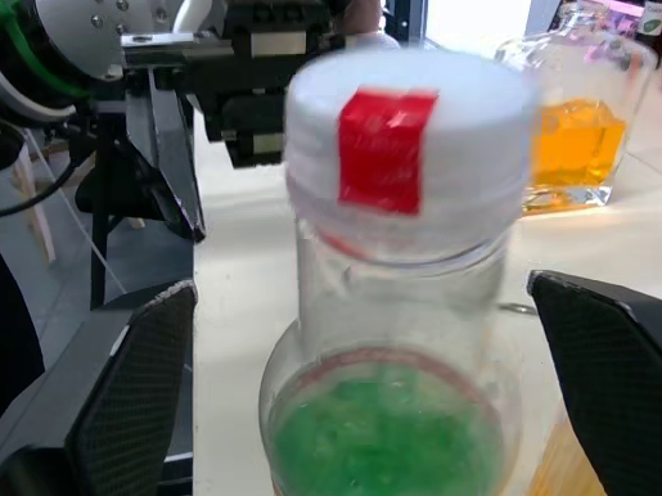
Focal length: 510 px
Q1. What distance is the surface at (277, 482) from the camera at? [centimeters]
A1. about 12.3 centimeters

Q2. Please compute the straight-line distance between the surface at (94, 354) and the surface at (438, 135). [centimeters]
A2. about 5.3 centimeters

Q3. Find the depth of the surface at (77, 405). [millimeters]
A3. about 59 millimeters

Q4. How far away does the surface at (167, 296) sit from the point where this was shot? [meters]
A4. about 0.086 meters

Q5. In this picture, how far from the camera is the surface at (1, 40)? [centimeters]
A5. about 25.5 centimeters

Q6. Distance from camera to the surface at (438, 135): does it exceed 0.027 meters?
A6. yes

